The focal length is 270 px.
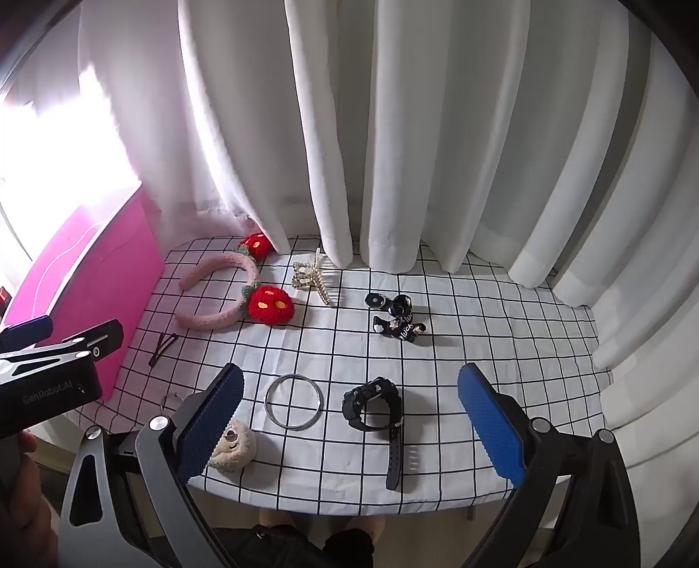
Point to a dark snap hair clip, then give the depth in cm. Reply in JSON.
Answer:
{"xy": [162, 348], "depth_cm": 34.8}

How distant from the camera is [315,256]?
18.44 inches

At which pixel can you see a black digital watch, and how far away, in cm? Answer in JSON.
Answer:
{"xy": [376, 406], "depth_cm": 31.7}

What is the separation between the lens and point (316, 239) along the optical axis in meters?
0.50

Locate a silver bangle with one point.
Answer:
[293, 402]

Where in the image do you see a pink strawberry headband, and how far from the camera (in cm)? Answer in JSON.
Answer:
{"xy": [223, 297], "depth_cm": 41.1}

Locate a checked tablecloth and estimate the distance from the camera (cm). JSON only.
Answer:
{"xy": [437, 350], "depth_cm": 36.5}

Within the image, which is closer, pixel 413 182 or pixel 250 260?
pixel 413 182

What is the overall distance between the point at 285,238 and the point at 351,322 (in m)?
0.19

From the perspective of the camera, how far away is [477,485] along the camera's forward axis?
246 mm

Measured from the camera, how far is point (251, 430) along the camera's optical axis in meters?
0.27

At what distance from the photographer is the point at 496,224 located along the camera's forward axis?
0.41m

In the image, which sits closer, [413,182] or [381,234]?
[413,182]

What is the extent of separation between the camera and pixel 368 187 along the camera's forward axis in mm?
343

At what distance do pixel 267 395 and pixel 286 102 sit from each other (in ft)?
1.31

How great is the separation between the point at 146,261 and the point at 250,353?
0.27 m

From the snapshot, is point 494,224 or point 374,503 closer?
point 374,503

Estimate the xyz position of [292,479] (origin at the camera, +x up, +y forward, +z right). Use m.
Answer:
(-0.209, 0.254, -0.068)

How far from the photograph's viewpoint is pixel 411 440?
290mm

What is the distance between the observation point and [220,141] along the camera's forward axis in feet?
0.91

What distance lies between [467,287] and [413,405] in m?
0.23

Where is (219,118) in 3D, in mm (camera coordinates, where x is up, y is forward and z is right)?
(227, 253, -167)
